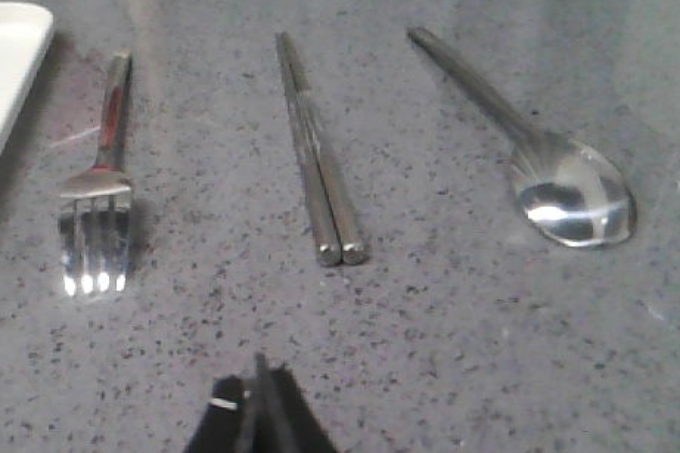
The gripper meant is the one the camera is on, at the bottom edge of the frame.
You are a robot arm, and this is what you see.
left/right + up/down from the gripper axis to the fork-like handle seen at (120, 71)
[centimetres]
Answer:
Left: 6.3cm, up: 2.2cm
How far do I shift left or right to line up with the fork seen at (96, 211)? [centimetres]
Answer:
Left: 5.2cm
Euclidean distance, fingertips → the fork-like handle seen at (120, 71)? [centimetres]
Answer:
25.7cm
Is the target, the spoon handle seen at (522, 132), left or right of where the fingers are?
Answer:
Right
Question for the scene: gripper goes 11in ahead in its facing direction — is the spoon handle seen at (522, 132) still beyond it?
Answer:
No
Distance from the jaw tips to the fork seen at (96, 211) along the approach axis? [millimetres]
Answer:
125mm
